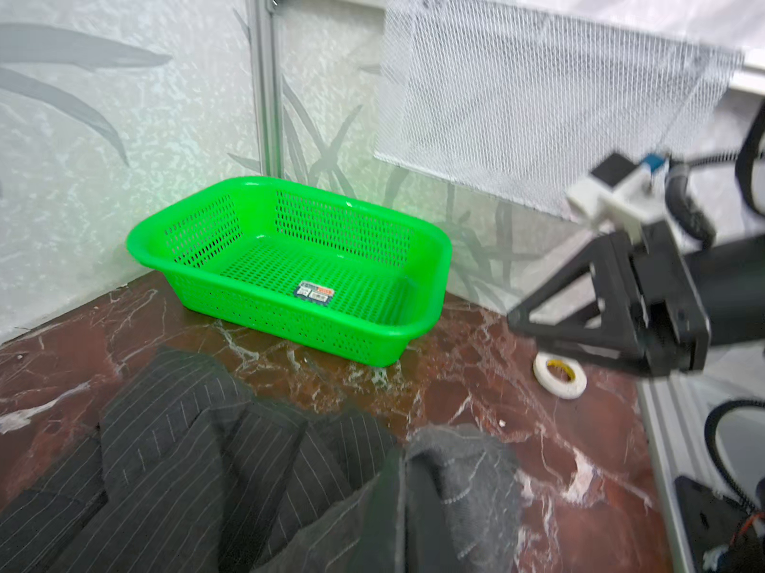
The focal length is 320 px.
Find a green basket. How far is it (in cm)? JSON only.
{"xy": [261, 235], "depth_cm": 57.2}
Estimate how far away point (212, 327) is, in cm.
41.7
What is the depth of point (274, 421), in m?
0.312
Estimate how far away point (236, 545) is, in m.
0.241
